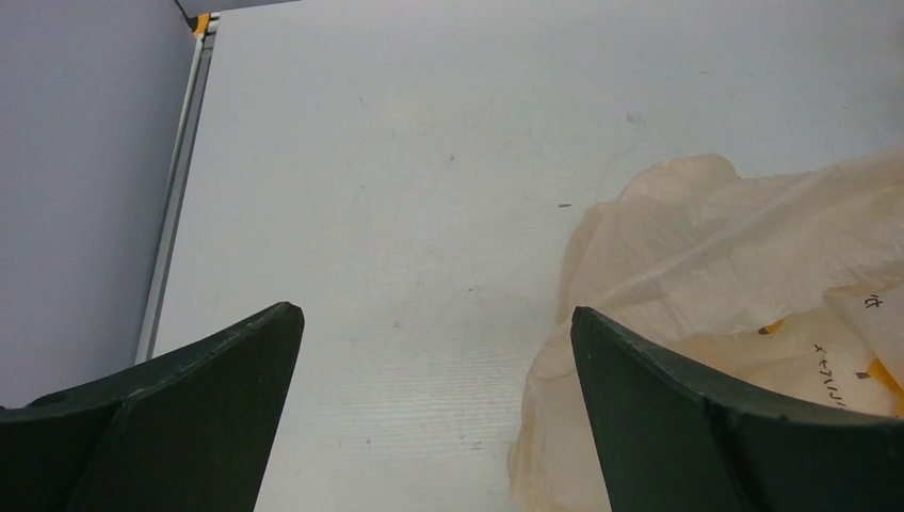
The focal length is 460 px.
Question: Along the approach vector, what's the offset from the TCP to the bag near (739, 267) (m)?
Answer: 0.046 m ahead.

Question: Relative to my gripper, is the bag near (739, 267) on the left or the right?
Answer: Right, judging by the image.

